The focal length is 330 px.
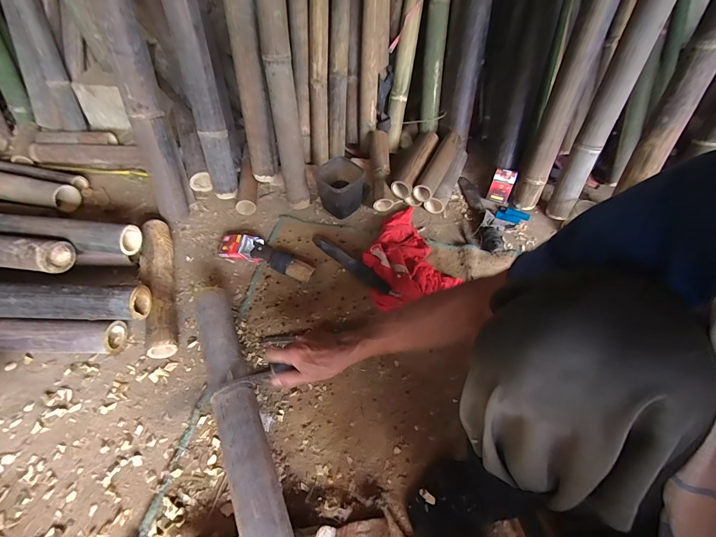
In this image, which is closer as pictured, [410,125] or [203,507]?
[203,507]

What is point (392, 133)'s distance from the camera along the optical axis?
1.032 metres

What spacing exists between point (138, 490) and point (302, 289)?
46.5 centimetres

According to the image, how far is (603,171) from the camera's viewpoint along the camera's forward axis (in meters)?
1.081

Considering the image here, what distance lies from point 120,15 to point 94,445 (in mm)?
807

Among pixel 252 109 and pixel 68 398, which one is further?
pixel 252 109

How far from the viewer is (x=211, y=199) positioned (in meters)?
0.949

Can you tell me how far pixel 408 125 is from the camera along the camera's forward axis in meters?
1.072

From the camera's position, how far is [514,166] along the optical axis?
36.79 inches

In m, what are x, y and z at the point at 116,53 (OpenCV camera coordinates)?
(-0.485, -0.432, 0.661)

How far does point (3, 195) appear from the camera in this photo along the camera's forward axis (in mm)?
870

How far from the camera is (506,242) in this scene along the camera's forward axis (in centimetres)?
87.6

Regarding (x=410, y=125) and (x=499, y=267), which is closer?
(x=499, y=267)

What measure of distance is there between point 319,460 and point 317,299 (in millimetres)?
331

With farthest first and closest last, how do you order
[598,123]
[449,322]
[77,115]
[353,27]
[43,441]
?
[77,115] → [353,27] → [598,123] → [43,441] → [449,322]

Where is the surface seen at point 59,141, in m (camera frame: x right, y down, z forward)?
(-0.927, -0.393, 1.022)

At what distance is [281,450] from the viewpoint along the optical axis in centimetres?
59.5

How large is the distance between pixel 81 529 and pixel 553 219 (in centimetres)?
119.7

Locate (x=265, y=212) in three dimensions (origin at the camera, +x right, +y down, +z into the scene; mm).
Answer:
(-261, -157, 928)

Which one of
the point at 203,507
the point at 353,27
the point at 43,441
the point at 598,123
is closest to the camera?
the point at 203,507

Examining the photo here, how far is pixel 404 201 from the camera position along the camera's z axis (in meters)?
0.950

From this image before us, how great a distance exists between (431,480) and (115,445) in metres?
0.571

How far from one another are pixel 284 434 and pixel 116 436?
0.309m
